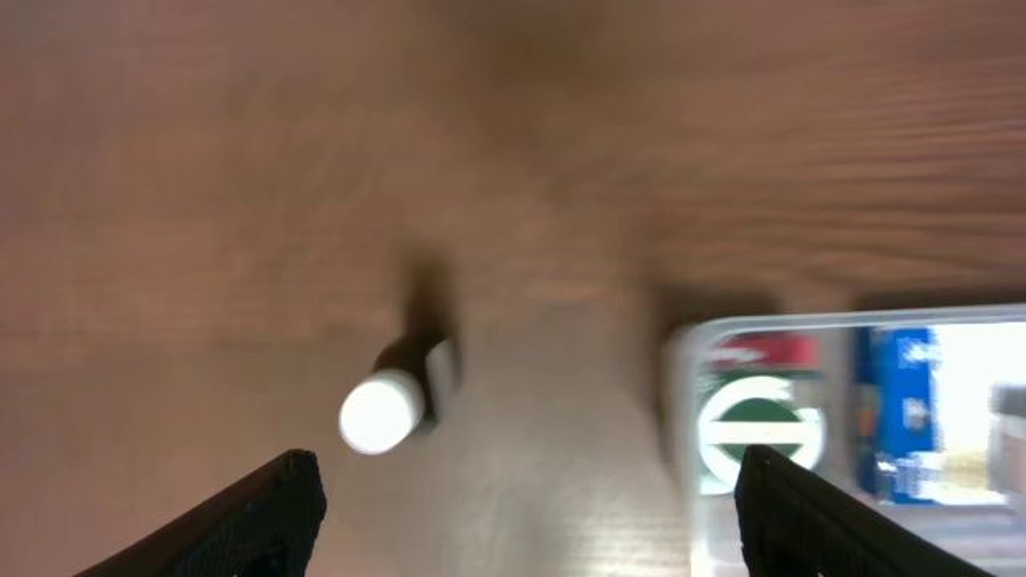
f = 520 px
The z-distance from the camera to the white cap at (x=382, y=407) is 8.8 in.
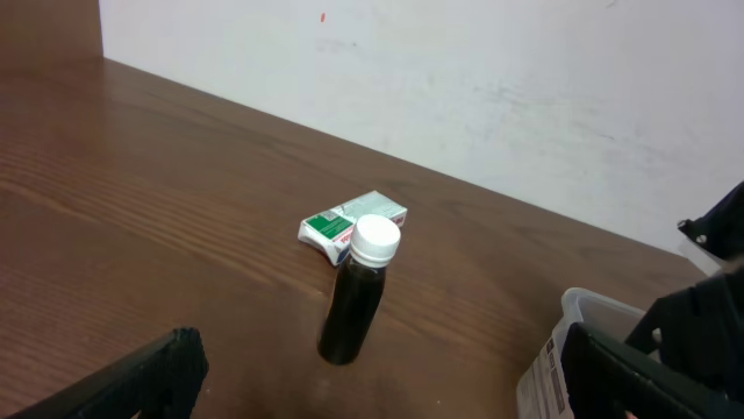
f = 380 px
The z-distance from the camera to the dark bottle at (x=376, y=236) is 9.1 in.
